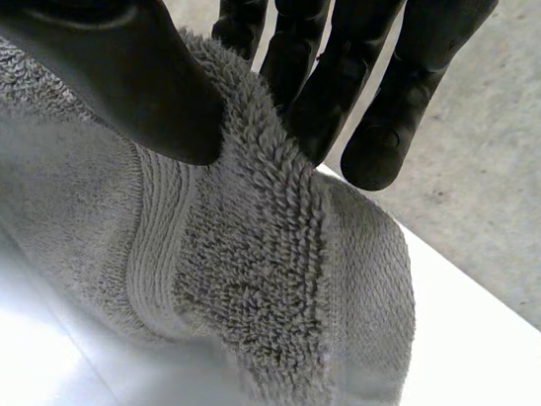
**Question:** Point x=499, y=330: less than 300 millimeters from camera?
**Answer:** no

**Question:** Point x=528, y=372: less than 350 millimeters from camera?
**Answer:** no

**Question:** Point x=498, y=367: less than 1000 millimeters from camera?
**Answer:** yes

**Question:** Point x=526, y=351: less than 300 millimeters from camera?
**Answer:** no

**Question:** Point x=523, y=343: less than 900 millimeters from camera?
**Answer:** yes

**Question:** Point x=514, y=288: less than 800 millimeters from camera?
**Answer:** yes

